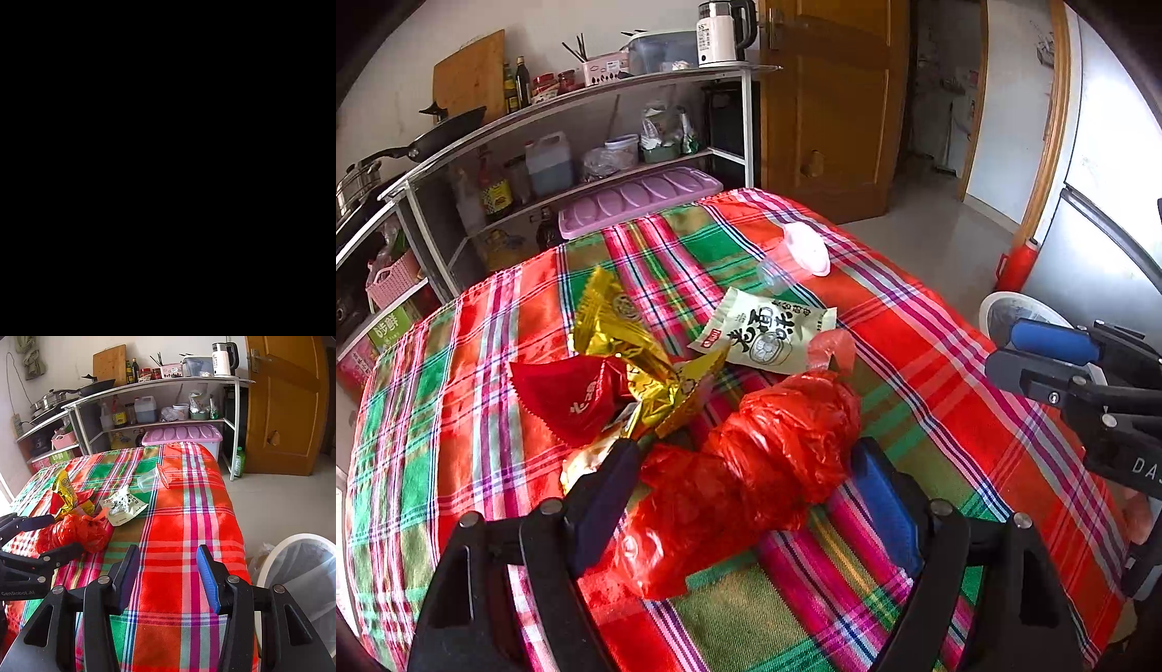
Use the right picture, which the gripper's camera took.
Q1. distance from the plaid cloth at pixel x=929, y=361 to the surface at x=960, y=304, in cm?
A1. Roughly 112 cm

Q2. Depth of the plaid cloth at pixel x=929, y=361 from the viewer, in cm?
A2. Roughly 17 cm

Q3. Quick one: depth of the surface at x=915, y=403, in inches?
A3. Roughly 6 in

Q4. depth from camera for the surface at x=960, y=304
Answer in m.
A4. Roughly 1.01 m

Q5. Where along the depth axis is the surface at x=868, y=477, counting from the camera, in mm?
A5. Roughly 92 mm

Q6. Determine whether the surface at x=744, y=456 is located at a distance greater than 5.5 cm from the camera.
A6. Yes

